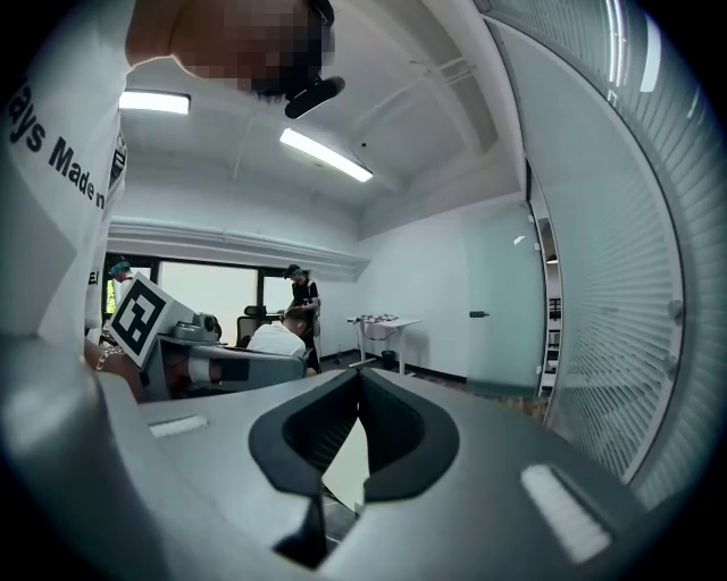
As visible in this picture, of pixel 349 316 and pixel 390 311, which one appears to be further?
pixel 349 316

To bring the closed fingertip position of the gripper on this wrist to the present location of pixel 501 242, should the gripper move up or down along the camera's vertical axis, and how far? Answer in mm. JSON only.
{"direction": "up", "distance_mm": 561}

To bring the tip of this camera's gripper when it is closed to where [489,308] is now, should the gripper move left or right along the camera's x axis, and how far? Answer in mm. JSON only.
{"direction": "right", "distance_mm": 1455}

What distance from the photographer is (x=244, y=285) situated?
2.444 metres

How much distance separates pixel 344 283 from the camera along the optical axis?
345.9 cm

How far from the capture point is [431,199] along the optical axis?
7.894 feet

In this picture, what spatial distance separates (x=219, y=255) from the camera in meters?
2.008

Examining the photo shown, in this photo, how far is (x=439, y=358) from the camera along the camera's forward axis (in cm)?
219.7

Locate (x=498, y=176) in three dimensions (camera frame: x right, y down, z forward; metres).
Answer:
(1.779, -1.437, 1.665)

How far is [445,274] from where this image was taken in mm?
2209

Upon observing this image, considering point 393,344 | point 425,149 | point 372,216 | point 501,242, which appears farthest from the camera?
point 372,216

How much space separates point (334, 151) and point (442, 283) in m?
2.085

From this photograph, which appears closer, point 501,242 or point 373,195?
point 501,242

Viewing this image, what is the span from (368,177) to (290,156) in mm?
1196

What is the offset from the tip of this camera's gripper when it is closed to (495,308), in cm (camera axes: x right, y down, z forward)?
(151.2, 19.1, 153.2)

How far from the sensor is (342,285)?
3.423 m

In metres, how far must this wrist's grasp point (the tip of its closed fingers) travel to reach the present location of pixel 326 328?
3.181

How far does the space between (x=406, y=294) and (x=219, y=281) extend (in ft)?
9.515

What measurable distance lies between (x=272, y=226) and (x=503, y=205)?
3191 mm

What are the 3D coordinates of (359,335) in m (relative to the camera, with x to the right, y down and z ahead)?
(-0.039, 0.911, 3.124)

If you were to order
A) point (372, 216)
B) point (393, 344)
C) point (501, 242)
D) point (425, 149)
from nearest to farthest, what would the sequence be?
point (501, 242) → point (425, 149) → point (393, 344) → point (372, 216)

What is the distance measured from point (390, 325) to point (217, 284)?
8.423 ft

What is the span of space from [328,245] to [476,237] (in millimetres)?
2394

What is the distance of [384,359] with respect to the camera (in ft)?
9.024

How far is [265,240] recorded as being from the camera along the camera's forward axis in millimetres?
2015

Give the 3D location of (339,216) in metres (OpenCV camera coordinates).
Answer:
(-0.450, -1.404, 3.275)

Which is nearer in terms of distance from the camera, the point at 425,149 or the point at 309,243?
the point at 425,149
